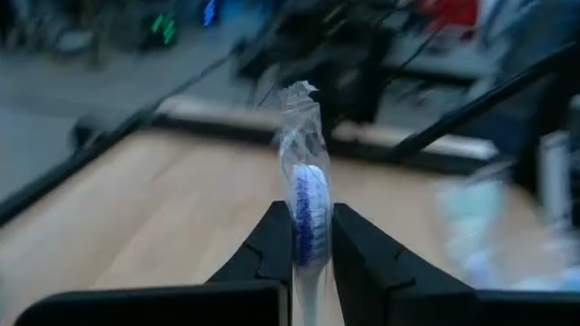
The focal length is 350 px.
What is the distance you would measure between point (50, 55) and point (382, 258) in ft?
16.535

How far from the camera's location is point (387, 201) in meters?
0.547

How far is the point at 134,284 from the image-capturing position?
0.365 m

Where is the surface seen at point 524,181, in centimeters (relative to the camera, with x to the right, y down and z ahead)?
(40.3, 3.2, 60.0)

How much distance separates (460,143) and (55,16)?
16.247 feet

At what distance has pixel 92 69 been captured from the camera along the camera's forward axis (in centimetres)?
377.1

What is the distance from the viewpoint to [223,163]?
0.603 meters

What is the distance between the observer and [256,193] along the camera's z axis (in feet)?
1.751

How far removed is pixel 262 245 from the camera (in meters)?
0.076

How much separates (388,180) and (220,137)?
0.326 m

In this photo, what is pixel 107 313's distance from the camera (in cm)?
3.5

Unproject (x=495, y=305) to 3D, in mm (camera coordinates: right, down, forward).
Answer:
(21, 14, 35)

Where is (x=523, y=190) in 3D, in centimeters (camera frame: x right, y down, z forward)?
(40.4, 4.7, 60.5)

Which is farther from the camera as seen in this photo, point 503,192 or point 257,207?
point 503,192

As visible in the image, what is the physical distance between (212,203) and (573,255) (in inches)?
19.55

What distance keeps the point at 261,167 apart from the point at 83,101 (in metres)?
2.995

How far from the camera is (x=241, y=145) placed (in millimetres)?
670

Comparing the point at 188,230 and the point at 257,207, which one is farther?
the point at 257,207

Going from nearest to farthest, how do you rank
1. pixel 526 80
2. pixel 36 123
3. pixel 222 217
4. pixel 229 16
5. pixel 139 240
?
pixel 139 240
pixel 222 217
pixel 526 80
pixel 36 123
pixel 229 16

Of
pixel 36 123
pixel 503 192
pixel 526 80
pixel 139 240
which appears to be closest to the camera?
pixel 139 240

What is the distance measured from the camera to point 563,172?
0.541 metres

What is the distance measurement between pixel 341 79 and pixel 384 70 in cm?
71.0
